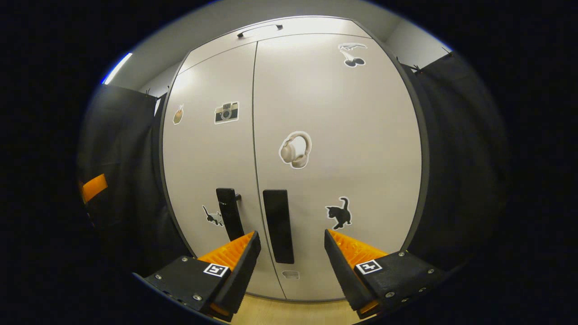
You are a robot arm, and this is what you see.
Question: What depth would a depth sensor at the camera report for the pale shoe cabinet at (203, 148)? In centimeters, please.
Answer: Estimated at 23.0 centimeters.

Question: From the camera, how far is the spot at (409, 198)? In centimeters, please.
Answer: I'd estimate 17.4 centimeters.

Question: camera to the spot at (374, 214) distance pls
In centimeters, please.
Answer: I'd say 18.7 centimeters.

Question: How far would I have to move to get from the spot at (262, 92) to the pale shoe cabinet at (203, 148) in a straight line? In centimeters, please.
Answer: Just about 15.3 centimeters.

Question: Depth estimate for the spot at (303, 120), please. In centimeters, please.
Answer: 19.6 centimeters.

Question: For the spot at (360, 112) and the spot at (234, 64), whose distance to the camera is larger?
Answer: I'd go with the spot at (234, 64).

